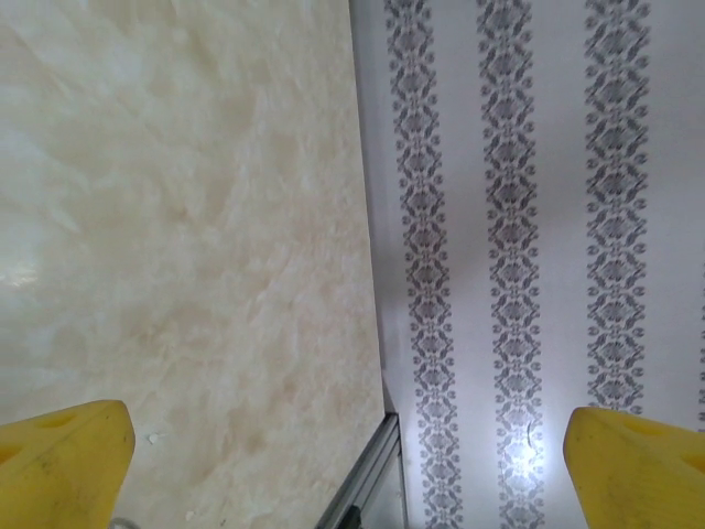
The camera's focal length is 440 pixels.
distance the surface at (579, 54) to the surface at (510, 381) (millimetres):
482
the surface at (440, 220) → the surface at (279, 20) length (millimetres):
370
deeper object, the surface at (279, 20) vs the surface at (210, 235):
surface at (279, 20)
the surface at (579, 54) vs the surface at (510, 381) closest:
surface at (579, 54)
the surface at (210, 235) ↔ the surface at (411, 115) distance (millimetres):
440
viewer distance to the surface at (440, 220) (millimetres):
681
